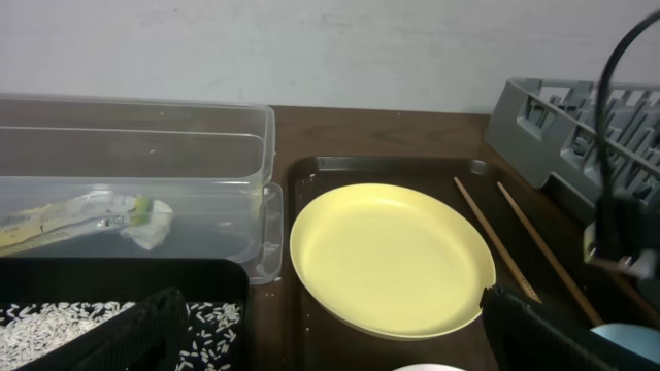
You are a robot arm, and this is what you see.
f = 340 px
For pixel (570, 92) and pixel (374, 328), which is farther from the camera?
pixel (570, 92)
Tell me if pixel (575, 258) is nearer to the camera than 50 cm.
yes
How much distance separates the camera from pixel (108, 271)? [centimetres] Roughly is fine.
25 cm
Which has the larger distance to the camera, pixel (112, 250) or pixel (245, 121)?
pixel (245, 121)
